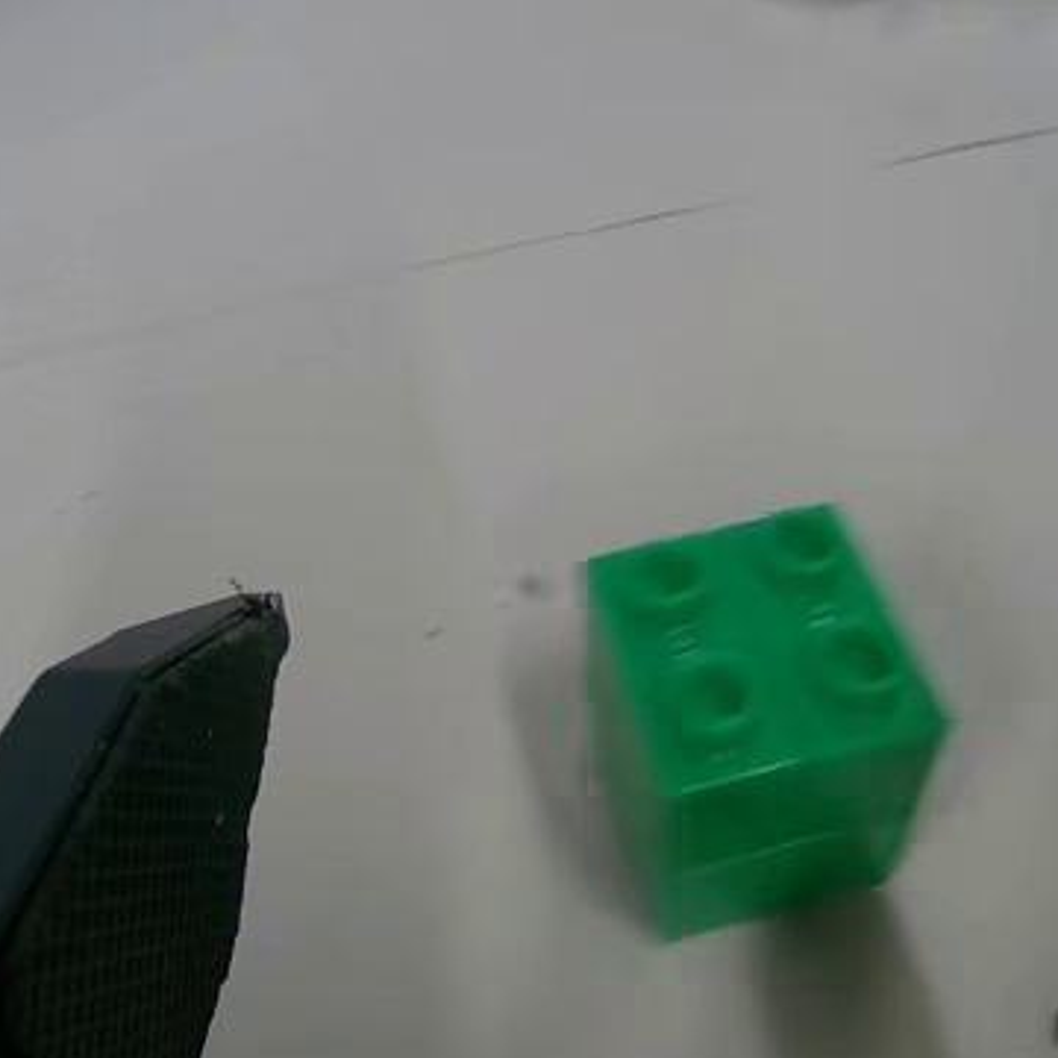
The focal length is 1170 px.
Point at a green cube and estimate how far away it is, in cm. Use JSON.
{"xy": [759, 718], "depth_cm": 11.8}
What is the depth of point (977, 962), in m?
0.133
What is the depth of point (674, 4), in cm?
29.8
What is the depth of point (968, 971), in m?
0.133
